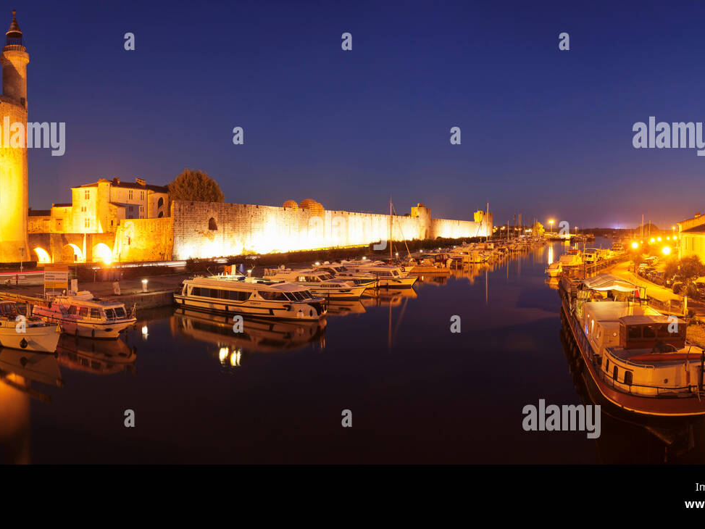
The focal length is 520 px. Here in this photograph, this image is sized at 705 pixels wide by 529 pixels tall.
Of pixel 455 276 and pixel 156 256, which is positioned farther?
pixel 455 276

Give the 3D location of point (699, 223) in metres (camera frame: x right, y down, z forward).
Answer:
(22.03, -2.60, 33.14)

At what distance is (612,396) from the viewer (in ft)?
28.3

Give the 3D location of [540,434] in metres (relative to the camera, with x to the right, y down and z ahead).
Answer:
(3.14, 2.83, 8.69)

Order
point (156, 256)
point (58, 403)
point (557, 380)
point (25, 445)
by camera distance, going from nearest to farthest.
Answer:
point (25, 445) < point (58, 403) < point (557, 380) < point (156, 256)

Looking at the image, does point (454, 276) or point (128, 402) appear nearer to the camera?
point (128, 402)

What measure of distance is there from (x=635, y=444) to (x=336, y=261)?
32.7 metres

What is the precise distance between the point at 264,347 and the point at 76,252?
2314 cm

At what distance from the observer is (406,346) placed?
1513 cm

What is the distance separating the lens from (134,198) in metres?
42.8

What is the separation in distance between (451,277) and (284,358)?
80.8ft

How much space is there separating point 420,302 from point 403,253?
30.4m

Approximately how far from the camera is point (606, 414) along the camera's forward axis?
9.21m

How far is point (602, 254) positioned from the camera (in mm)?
47429

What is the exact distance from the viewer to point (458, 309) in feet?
72.2

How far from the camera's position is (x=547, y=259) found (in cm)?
5673

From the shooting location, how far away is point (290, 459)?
25.1 feet

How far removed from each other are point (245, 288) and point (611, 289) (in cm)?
1261

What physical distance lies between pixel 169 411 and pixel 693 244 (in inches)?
1102

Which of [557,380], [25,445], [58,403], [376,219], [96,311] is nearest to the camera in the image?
[25,445]

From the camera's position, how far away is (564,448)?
8085 mm

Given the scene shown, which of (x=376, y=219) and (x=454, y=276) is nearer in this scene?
(x=454, y=276)

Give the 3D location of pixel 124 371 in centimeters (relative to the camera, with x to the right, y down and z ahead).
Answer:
(-539, 252, 1219)
